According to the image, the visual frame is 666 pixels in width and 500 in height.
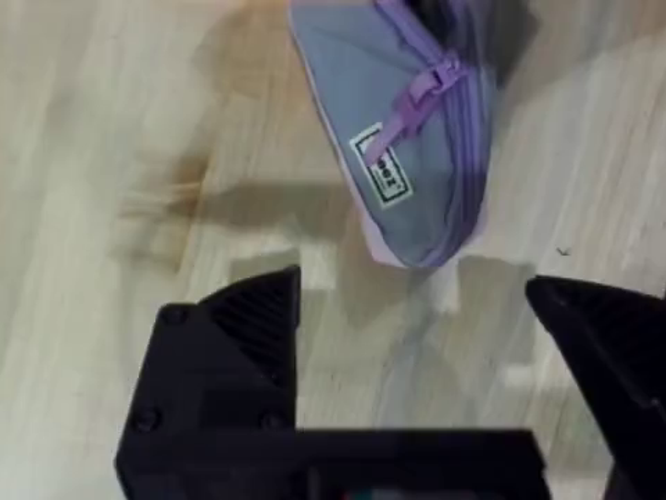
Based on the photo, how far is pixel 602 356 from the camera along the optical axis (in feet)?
0.560

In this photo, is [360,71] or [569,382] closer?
[360,71]

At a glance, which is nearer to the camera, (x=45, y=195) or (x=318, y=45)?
(x=318, y=45)

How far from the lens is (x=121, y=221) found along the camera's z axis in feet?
1.001

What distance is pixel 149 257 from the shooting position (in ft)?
1.003

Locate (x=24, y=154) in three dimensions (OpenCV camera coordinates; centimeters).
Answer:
(-19.1, -5.9, 30.3)

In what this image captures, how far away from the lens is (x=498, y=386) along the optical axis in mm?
315

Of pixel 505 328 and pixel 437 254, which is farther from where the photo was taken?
pixel 505 328

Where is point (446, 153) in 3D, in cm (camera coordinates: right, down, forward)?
(5.0, -4.3, 22.9)

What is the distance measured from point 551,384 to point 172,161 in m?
0.268

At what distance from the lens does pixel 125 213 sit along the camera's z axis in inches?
12.01

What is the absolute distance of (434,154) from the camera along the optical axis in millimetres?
234

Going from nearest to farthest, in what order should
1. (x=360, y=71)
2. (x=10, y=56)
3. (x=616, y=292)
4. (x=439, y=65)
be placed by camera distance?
(x=616, y=292), (x=439, y=65), (x=360, y=71), (x=10, y=56)

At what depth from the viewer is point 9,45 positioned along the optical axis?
0.991 feet

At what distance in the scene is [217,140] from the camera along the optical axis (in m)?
0.307

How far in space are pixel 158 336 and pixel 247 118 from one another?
192mm

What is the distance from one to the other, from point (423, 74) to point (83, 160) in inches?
8.28

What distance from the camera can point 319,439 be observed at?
10.6cm

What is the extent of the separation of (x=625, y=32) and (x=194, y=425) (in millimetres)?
332

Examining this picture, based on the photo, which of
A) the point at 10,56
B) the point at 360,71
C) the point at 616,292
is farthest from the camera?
the point at 10,56

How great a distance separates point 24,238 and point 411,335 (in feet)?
0.809

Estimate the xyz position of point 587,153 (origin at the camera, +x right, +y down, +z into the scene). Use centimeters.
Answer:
(15.3, -5.8, 31.5)

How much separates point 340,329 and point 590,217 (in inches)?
6.51
